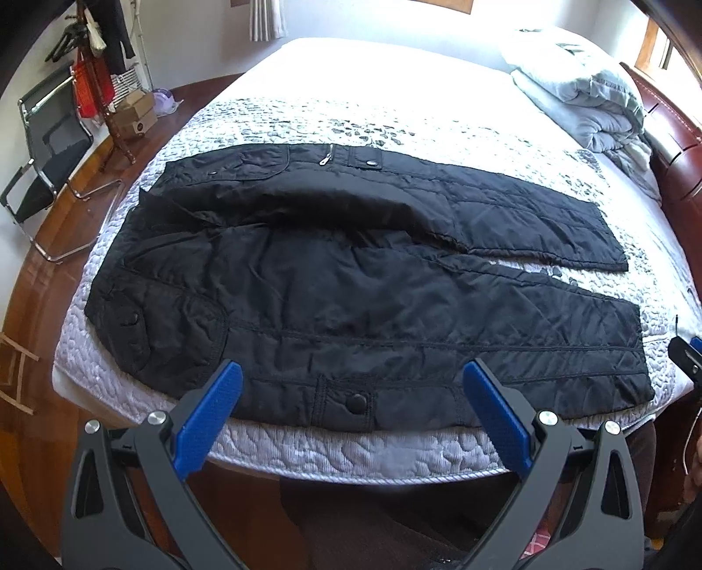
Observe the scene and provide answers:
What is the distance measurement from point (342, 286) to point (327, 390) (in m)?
0.108

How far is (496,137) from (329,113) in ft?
1.443

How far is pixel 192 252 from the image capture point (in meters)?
0.285

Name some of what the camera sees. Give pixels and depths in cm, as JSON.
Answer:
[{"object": "near-edge snap pocket", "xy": [356, 403], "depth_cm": 24.1}]

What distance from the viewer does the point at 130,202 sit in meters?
0.352

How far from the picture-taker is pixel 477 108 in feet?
2.212

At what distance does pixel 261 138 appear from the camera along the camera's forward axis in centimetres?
45.8

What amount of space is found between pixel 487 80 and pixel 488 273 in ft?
4.077

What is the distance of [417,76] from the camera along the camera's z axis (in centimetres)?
77.6

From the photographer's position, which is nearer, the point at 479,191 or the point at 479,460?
the point at 479,460

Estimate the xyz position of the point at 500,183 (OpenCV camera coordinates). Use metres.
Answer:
(0.276, -0.198, 0.423)

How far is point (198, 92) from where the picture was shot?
65.01 inches

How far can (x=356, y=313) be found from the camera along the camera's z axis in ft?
0.918

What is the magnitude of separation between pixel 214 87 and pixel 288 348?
2538 millimetres

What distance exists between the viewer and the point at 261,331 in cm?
26.2

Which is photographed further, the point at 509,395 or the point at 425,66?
the point at 425,66

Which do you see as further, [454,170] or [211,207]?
[454,170]

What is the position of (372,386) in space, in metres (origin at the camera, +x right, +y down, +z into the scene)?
(0.018, 0.095, 0.250)
